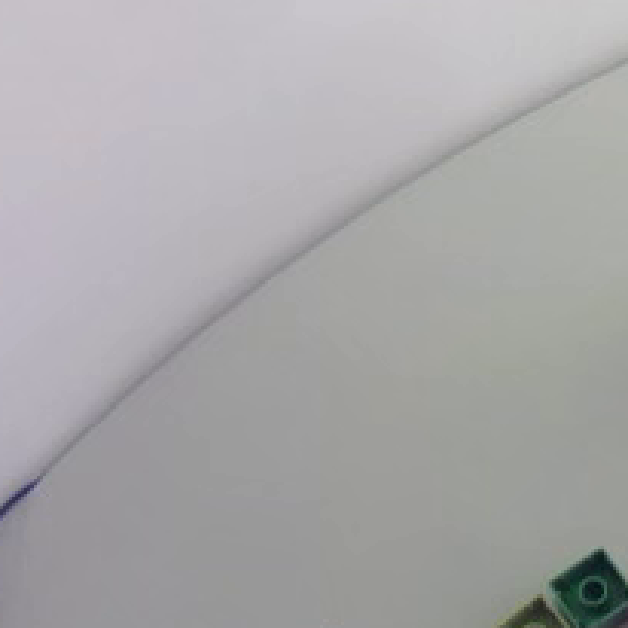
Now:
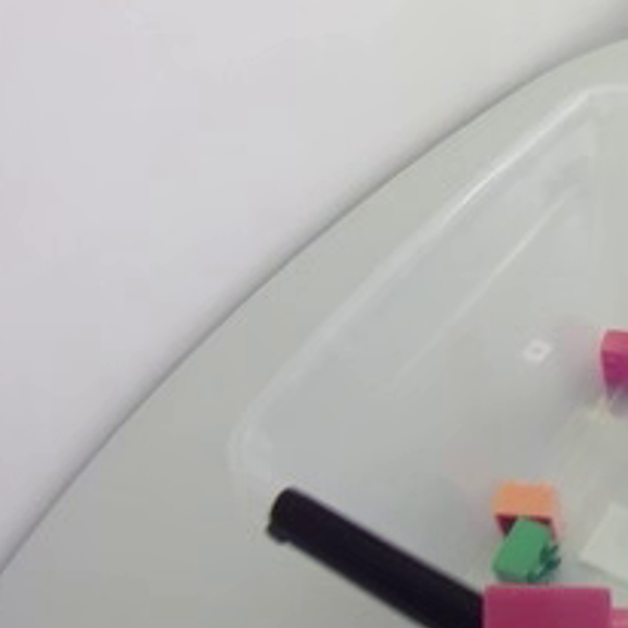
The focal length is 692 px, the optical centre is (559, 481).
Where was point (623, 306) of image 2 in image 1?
out of view
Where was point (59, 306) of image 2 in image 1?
[406, 38]
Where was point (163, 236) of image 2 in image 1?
[518, 5]
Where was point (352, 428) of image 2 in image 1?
out of view
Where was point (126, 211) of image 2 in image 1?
out of view
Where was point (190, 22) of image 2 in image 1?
out of view
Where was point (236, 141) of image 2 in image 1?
out of view
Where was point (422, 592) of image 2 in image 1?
out of view
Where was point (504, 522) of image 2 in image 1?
out of view
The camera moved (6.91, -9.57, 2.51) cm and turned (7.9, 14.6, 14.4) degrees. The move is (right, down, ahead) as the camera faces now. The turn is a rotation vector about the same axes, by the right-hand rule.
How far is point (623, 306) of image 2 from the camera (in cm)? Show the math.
Match in image 1: out of view, so can't triangulate
Depth ≈ 43.9 cm
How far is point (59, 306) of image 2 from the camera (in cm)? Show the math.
Match in image 1: (406, 38)
Lens distortion: too large to triangulate
Depth ≈ 40.4 cm
